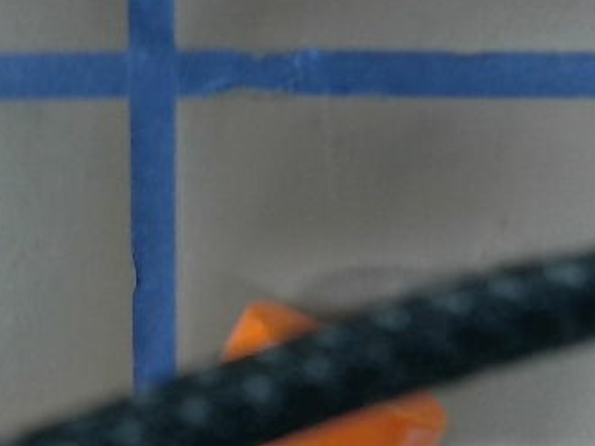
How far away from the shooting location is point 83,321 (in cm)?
18.8

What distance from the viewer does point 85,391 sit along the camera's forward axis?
0.625 ft

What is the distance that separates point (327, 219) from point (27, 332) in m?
0.074

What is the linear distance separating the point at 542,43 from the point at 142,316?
10.8 centimetres

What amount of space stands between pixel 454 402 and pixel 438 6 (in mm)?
90

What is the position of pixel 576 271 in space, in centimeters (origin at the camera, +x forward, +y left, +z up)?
(19.6, -6.3, -1.1)

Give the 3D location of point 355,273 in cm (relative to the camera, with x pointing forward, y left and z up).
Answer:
(19.2, -1.3, -1.2)

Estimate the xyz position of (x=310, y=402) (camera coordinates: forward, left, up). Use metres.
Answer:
(0.185, -0.003, -0.040)

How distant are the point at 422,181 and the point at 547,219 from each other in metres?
0.030

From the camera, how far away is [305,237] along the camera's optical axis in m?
0.190

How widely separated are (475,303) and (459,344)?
0.010m

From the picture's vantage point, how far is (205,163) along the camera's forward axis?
0.186 metres

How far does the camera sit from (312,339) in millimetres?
192

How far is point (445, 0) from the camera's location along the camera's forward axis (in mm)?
186

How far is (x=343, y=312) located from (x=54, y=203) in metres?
0.071

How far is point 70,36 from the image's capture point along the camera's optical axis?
0.181 m

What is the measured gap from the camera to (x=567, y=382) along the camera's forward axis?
0.199 metres

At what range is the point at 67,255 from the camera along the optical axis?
0.611 ft
